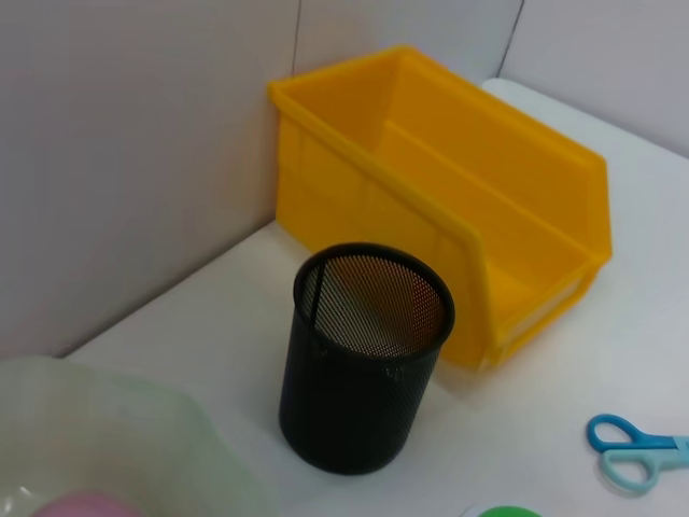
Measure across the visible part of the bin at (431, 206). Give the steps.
True size ~ 25.1 cm
Edges: (299, 75), (576, 302)
Apparent size = sqrt((576 - 299)**2 + (302 - 75)**2) = 358 px
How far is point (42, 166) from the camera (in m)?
0.326
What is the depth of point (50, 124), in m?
0.317
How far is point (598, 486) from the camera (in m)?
0.395
